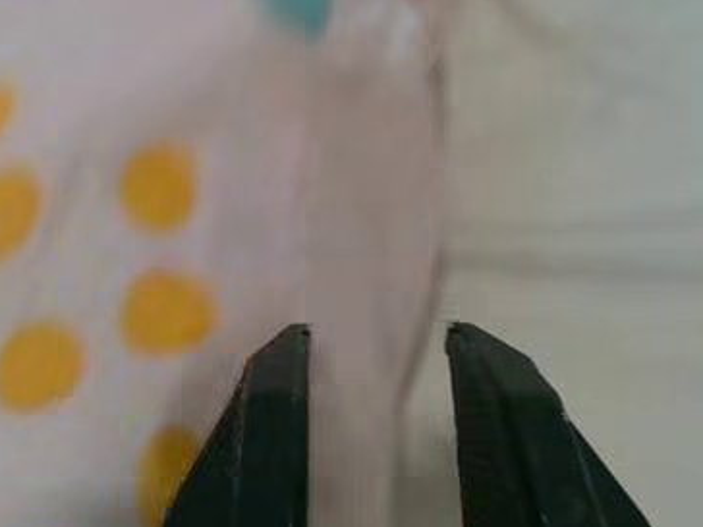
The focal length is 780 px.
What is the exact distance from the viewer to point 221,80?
0.141 meters

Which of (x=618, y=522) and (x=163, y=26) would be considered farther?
(x=163, y=26)

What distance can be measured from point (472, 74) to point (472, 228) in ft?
0.260

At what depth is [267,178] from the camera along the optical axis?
0.138m

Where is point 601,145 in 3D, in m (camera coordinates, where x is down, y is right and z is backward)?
(-0.042, 0.087, -0.278)

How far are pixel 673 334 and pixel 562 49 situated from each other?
5.21 inches

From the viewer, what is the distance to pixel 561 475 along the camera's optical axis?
0.256ft

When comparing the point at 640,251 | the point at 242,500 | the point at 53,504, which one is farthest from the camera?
the point at 640,251

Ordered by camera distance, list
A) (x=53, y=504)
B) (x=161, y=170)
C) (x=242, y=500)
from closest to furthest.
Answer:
(x=242, y=500) → (x=53, y=504) → (x=161, y=170)

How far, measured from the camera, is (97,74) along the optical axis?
5.22 inches

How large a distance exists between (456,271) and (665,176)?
0.247 ft

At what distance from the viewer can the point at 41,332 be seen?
112 mm

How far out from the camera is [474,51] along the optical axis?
32.4 cm

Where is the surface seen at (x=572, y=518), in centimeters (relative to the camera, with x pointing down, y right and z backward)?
(2.4, 2.0, -7.4)

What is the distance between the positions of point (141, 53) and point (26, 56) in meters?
0.020

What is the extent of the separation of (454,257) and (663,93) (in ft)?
0.321

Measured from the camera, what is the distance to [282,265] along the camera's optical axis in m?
0.133

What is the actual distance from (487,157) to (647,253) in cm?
6.9

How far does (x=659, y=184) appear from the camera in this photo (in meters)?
0.262

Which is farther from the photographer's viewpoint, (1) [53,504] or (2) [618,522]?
(1) [53,504]

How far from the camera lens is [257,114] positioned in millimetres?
143

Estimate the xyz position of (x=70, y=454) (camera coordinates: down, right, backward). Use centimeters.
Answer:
(2.6, -3.9, -10.5)

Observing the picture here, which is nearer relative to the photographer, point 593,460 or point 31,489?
point 593,460
